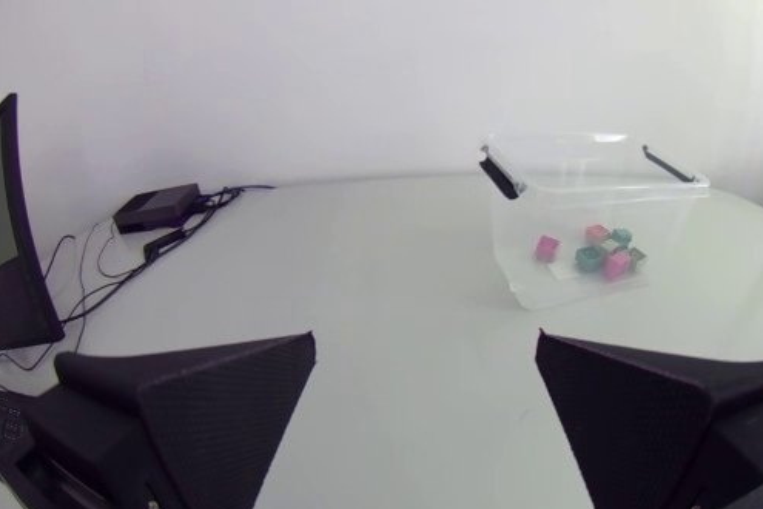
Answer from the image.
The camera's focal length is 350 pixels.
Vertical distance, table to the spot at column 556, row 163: 5.3 in.
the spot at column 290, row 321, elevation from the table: 0.0 in.
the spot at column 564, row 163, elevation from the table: 5.2 in.
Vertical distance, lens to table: 12.4 in.
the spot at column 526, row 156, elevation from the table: 5.8 in.
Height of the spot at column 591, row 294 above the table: 0.0 in.
